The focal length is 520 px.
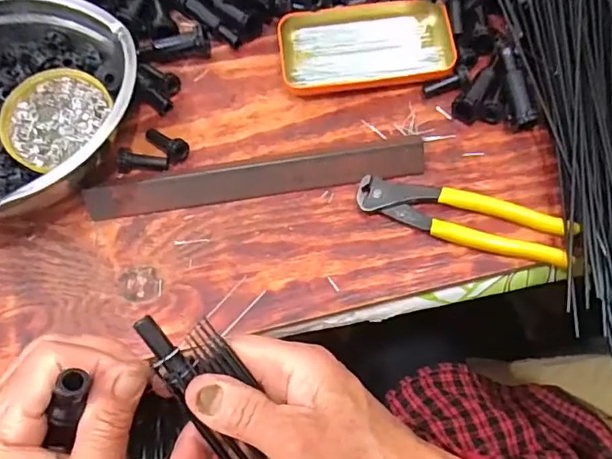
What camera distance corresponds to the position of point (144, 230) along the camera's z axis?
0.425m

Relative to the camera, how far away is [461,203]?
1.315 ft

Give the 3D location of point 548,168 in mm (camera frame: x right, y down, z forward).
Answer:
(195, -48, 412)

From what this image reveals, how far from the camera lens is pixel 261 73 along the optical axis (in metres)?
0.477

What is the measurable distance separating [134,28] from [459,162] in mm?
309

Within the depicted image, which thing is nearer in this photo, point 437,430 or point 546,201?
point 546,201

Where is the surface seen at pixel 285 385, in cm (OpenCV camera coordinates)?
(-1.0, 7.7, 25.7)

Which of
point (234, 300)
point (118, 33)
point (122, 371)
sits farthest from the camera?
point (118, 33)

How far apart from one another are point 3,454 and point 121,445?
0.153 feet

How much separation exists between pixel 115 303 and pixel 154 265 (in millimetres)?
40

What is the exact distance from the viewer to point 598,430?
493 millimetres

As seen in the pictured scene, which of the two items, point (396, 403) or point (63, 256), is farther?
point (396, 403)

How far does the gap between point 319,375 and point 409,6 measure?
35.1 cm

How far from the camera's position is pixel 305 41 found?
476 mm

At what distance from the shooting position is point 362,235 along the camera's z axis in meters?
0.405

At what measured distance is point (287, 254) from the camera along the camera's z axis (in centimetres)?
40.4

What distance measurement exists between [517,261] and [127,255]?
0.300m

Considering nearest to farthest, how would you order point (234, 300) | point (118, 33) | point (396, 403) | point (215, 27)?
point (234, 300) < point (118, 33) < point (215, 27) < point (396, 403)

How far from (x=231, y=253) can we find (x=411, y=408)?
0.278 meters

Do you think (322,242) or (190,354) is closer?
(190,354)

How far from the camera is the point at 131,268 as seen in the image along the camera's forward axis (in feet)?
1.357

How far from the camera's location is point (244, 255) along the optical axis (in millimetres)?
408

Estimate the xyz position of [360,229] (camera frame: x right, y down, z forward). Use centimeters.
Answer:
(4.3, 0.1, 40.8)
